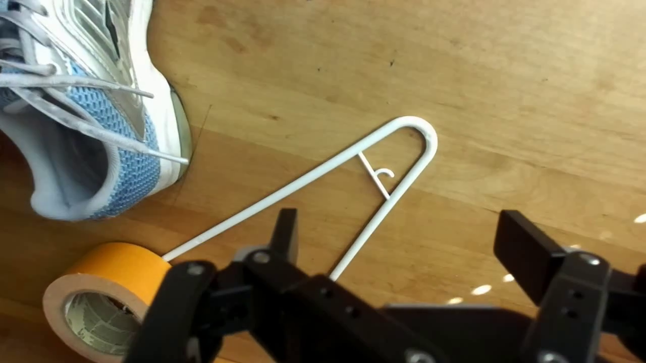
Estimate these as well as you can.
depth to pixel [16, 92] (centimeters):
17.6
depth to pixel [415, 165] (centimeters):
29.4
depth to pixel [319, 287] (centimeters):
9.3
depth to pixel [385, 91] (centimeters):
27.3
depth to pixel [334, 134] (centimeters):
29.3
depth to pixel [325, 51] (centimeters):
26.6
